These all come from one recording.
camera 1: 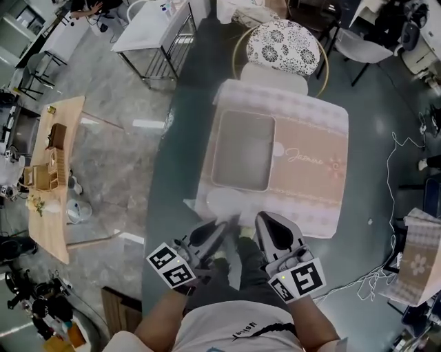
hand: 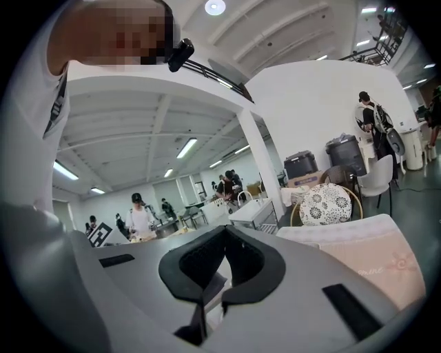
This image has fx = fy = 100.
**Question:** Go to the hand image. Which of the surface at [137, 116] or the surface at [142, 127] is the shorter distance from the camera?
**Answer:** surface at [137, 116]

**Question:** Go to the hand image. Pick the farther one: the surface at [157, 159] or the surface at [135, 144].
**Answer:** surface at [157, 159]

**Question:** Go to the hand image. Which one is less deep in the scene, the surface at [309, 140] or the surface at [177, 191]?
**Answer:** surface at [309, 140]

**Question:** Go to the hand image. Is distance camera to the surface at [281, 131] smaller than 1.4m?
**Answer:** No.

